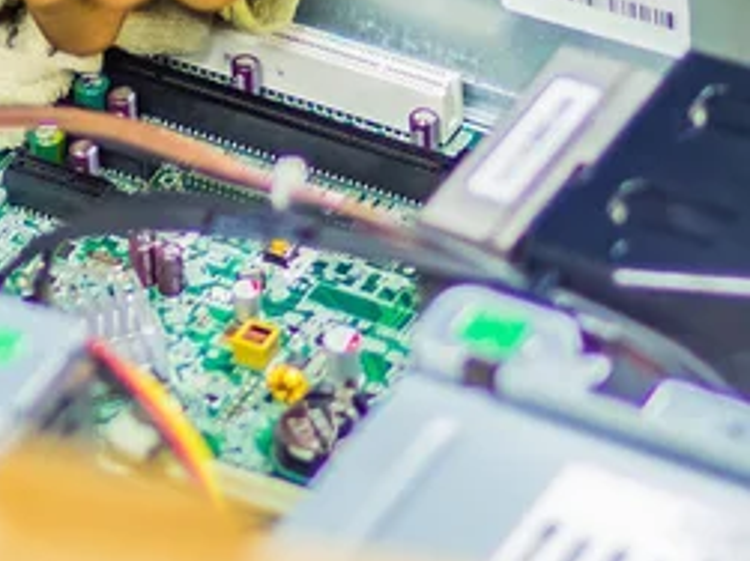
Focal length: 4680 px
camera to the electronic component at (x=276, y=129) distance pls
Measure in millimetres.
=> 1108 mm
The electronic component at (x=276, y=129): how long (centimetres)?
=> 8.2 cm
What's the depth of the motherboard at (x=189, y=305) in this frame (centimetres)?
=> 106.6 cm
